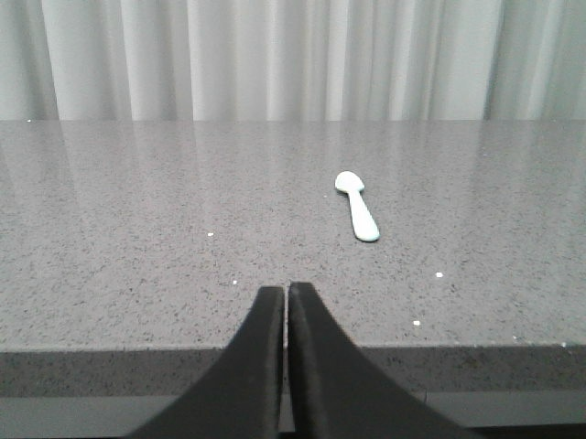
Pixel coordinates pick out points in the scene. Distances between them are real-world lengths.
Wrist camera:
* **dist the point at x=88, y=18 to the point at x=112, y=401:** 75.8 cm
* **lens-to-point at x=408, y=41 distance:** 83.7 cm
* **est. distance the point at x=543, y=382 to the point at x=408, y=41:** 68.0 cm
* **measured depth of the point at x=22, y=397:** 29.5 cm
